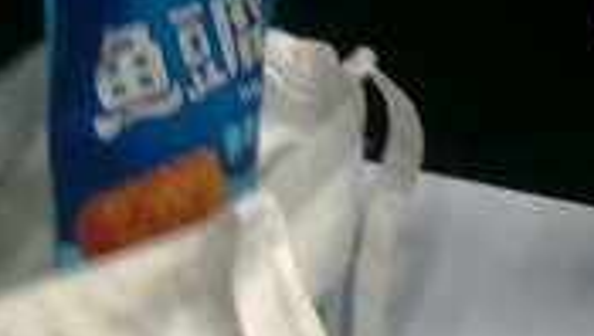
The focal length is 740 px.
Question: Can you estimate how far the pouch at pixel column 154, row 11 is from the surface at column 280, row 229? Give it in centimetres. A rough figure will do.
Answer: 10 centimeters

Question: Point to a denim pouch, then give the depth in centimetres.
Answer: not in this picture

